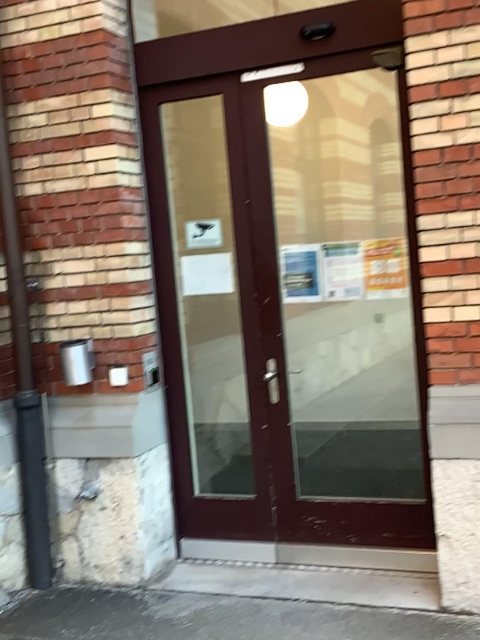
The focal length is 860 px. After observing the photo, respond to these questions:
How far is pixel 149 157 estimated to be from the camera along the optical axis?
464 centimetres

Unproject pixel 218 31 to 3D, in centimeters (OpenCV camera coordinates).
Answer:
(-11, -151, 451)

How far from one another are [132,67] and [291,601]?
2.81m

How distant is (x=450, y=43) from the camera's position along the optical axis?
3708mm

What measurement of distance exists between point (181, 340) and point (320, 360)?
82 centimetres

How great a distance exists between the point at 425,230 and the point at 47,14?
2257 millimetres

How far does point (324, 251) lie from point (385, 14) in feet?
3.86

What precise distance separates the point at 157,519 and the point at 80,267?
1.42m

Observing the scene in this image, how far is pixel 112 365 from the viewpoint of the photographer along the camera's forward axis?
4.56 metres

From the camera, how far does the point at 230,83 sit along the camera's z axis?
4414mm

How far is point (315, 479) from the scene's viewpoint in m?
4.50

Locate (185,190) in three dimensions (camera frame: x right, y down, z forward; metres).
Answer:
(-0.29, -0.71, 4.69)

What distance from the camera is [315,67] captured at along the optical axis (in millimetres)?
4241

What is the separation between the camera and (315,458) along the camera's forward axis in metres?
4.49

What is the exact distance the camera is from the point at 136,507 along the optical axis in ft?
15.1

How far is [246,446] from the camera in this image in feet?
15.2

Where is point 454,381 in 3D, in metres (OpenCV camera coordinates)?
(0.96, 0.27, 3.84)

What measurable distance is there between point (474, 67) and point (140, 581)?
2986 mm
